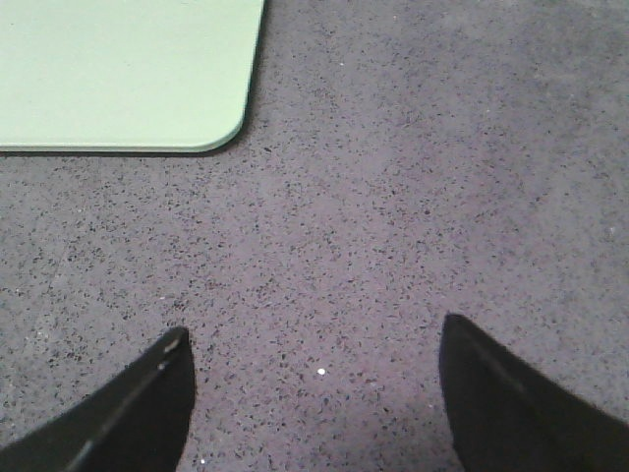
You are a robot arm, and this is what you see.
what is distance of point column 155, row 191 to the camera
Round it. Approx. 34 cm
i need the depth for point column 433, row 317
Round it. Approx. 28 cm
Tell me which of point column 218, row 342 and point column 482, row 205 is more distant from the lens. Point column 482, row 205
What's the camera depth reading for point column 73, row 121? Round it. Approx. 38 cm
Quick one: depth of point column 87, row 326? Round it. Approx. 28 cm
